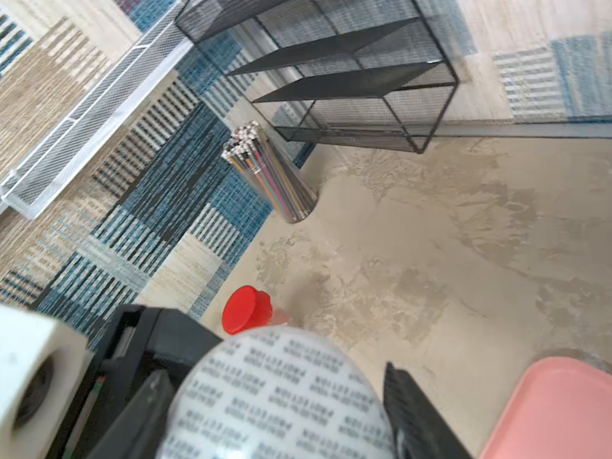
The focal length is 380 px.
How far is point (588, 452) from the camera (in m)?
0.293
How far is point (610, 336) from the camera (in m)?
0.329
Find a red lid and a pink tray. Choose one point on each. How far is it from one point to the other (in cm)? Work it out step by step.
Red lid: at (246, 314), depth ≈ 49.5 cm
Pink tray: at (595, 450), depth ≈ 29.1 cm
Difference in the image plane ≈ 29.1 cm
Depth difference = 49.5 - 29.1 = 20.4 cm
Total distance = √(difference in the image plane² + depth difference²) = √(29.1² + 20.4²) = 35.5 cm
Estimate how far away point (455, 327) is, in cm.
41.8
